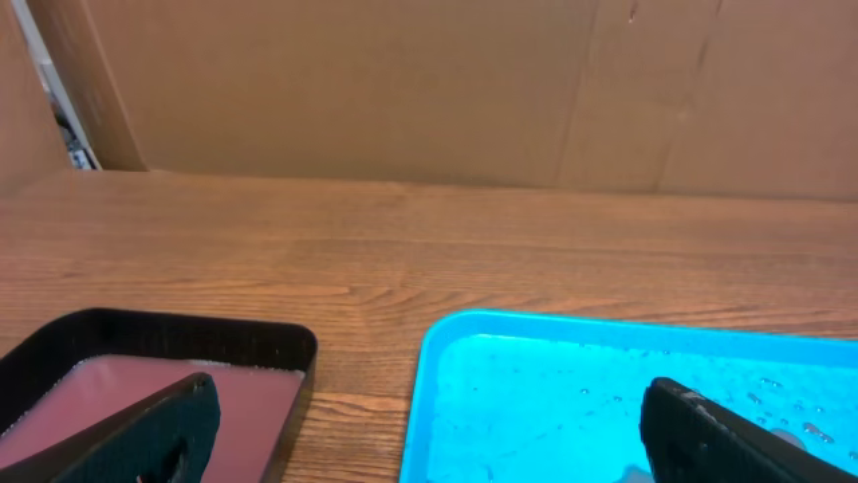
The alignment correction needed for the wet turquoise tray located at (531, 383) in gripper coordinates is 72 millimeters right and 152 millimeters down.
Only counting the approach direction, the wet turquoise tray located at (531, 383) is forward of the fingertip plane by 162 millimeters.
